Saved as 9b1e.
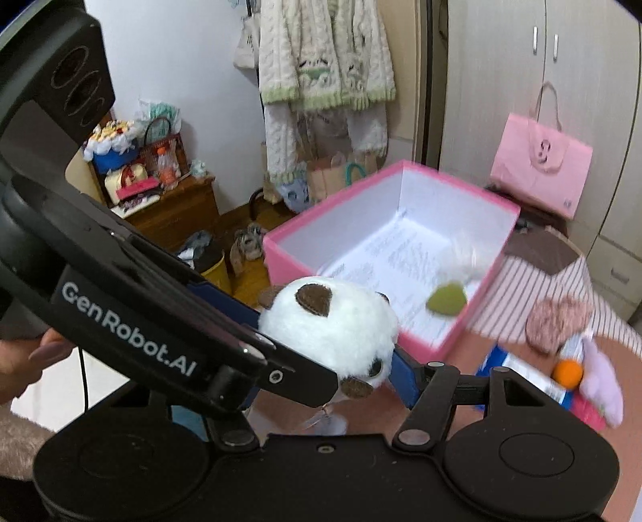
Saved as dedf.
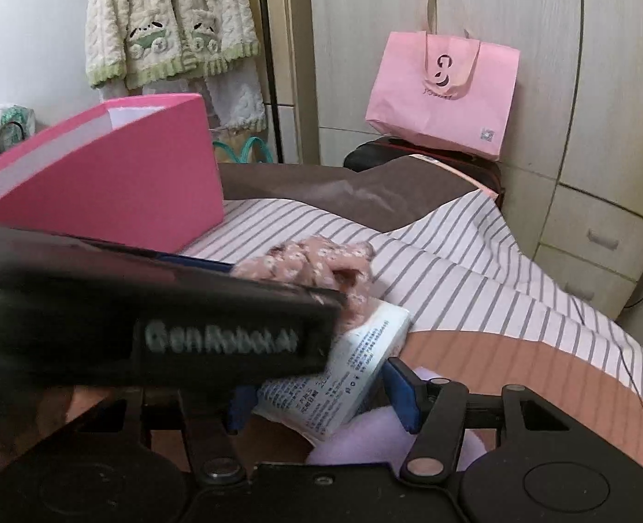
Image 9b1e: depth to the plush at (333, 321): 126 mm
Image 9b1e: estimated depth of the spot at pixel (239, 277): 1403 mm
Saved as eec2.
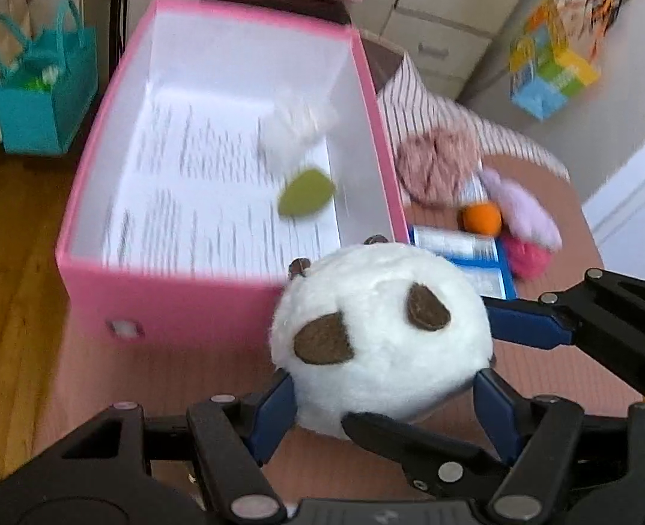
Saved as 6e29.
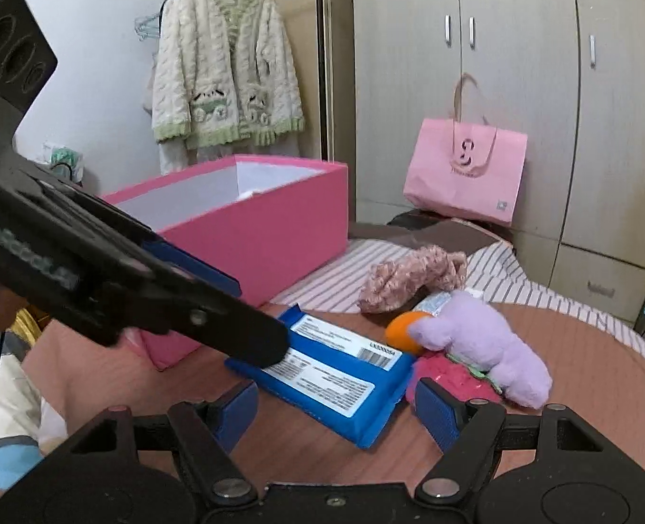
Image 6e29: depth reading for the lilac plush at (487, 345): 205 mm
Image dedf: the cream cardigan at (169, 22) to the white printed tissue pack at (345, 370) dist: 1082 mm
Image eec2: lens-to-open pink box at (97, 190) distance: 270 mm
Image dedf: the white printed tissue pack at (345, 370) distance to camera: 142 mm
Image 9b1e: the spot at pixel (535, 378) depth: 262 mm
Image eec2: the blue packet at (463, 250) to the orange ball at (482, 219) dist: 45 mm
